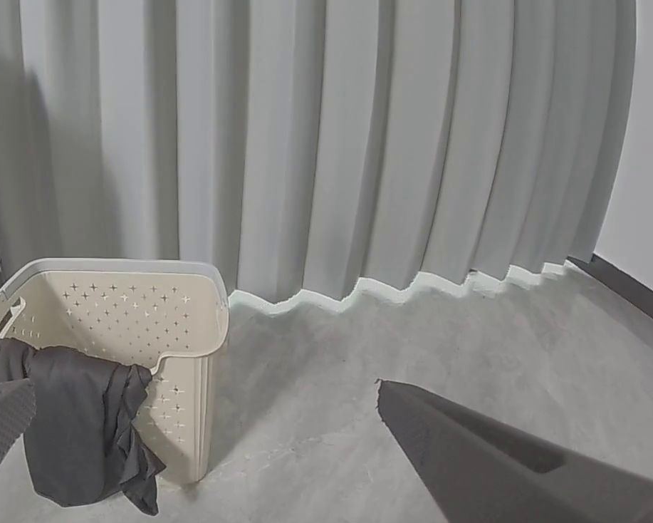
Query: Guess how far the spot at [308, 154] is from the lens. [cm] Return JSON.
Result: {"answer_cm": 99.7}
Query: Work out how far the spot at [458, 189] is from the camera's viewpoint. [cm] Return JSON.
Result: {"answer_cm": 124.1}
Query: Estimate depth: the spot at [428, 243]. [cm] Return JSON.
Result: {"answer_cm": 133.0}
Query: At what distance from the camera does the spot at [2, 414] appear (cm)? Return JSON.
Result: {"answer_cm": 6.7}
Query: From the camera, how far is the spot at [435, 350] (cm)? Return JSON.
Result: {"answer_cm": 110.7}
